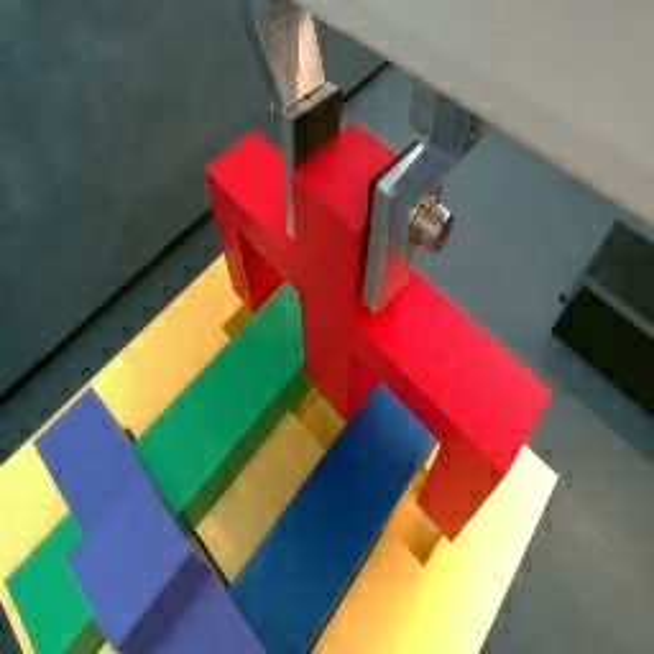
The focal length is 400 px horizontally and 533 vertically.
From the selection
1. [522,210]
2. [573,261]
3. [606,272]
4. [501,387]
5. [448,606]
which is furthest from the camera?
[522,210]

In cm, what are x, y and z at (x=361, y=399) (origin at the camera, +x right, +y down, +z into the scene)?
(2.1, 2.7, 20.3)

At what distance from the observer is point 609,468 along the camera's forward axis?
0.909ft

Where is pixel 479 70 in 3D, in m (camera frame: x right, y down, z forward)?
(0.025, -0.031, 0.063)

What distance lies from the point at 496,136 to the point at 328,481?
364mm

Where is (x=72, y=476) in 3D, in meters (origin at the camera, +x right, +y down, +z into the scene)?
(-0.108, 0.048, 0.173)

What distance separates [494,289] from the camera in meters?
0.340

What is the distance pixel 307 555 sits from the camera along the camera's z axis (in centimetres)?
17.6

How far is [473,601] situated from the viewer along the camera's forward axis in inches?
7.61

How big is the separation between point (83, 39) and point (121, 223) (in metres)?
0.104

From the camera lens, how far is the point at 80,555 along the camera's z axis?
0.132m

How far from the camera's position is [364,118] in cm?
43.4

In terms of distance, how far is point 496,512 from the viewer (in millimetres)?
211

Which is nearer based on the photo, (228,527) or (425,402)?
(425,402)

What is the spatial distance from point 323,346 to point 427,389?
0.183 ft

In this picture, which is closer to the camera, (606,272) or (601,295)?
(601,295)

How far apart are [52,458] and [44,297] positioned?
0.162 m

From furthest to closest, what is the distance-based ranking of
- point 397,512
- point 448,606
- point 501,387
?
point 397,512 > point 448,606 > point 501,387

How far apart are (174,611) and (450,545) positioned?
0.134 meters

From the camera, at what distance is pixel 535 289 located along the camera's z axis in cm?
34.1

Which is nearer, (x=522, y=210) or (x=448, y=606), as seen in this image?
(x=448, y=606)

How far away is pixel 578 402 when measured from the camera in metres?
0.298

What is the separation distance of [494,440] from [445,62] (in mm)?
89
